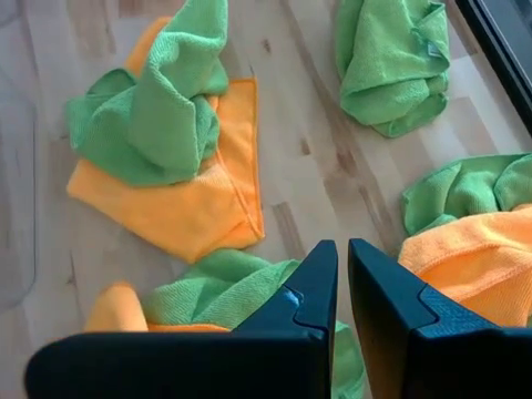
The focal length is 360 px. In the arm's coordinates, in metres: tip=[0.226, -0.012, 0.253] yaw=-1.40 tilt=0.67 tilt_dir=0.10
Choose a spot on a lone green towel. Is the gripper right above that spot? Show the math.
Lone green towel: at (389, 61)
Going straight down, the gripper lands at: (310, 296)
Offset right in the image ~ 0.085 m
Offset up in the image ~ 0.253 m
Image right, in the arm's axes = (cos(yaw), sin(yaw)) = (cos(-1.40), sin(-1.40)) = (0.170, -0.985)
Image up, in the arm's axes = (-sin(yaw), cos(yaw)) = (0.985, 0.170)
Move = offset right * image right + offset up * image up = 0.085 * (0.170, -0.985) + 0.253 * (0.985, 0.170) = (0.264, -0.041) m
Goal = tip + move = (0.226, -0.012) + (0.264, -0.041) = (0.490, -0.053) m
Distance to move = sqrt(0.264**2 + (-0.041)**2) = 0.267 m
Lined up (within 0.02 m)? 0.267 >= 0.02, so no
